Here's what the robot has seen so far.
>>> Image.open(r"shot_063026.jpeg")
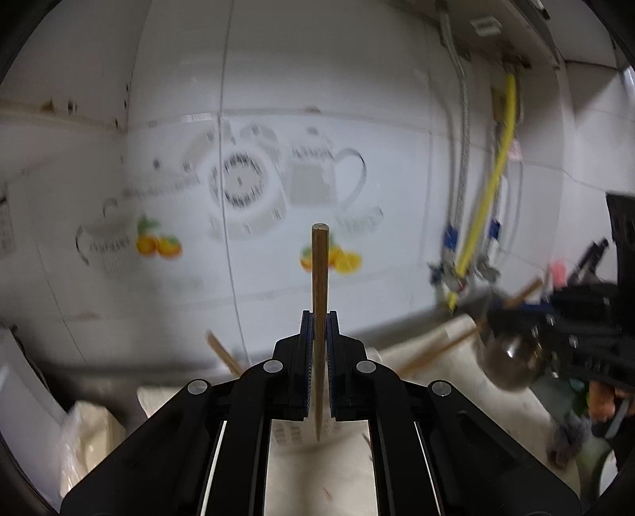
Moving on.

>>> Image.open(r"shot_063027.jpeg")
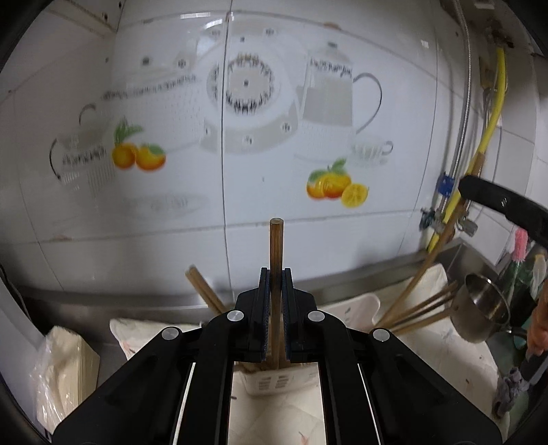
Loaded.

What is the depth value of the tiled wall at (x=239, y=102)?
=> ~186 mm.
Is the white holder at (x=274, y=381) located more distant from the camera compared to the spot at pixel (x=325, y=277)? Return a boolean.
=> False
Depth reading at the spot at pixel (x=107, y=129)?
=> ~154 mm.
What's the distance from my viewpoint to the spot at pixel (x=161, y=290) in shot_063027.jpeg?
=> ~271 mm.
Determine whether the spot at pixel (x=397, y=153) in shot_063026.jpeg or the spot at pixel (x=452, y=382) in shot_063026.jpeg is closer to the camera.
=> The spot at pixel (x=397, y=153) in shot_063026.jpeg.
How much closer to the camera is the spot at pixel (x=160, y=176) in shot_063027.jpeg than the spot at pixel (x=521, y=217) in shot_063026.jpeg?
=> 257 mm.
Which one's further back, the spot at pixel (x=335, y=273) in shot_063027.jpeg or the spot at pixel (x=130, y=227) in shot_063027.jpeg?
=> The spot at pixel (x=335, y=273) in shot_063027.jpeg.
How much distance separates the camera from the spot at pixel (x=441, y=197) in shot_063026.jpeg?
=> ~404 mm.
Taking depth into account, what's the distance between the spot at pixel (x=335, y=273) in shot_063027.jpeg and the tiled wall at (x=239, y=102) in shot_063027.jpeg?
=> ~299 mm.
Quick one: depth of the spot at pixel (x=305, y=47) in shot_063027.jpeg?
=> ~169 mm.
